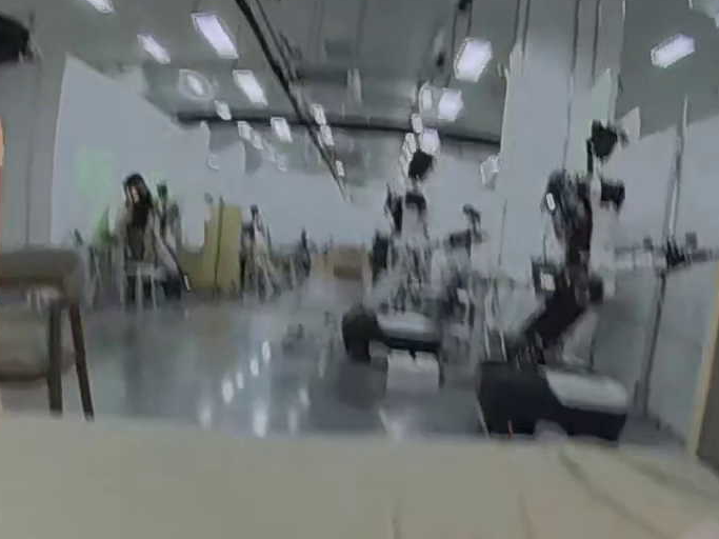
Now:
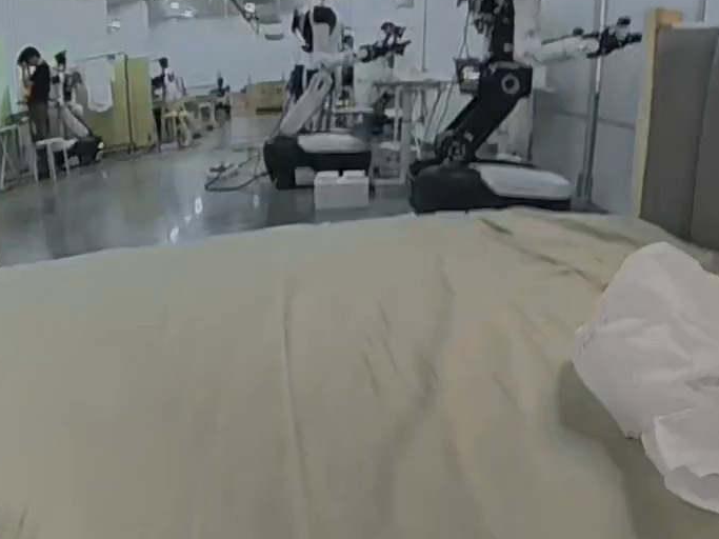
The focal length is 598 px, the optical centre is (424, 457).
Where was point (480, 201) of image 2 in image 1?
[548, 412]
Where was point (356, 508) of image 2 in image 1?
out of view
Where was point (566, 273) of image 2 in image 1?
[631, 521]
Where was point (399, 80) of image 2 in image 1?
[475, 270]
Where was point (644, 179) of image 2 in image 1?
[702, 422]
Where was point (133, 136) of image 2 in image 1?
[218, 279]
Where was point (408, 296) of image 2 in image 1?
[499, 535]
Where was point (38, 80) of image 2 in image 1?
[139, 208]
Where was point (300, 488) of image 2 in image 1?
out of view
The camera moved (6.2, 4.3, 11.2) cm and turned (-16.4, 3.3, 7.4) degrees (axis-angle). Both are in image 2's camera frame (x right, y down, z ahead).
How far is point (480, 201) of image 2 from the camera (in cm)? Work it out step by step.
In image 1: (548, 412)
Lens distortion: too large to triangulate
Depth ≈ 232.0 cm
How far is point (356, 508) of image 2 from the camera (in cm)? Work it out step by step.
In image 1: out of view, so can't triangulate
Depth ≈ 32.6 cm
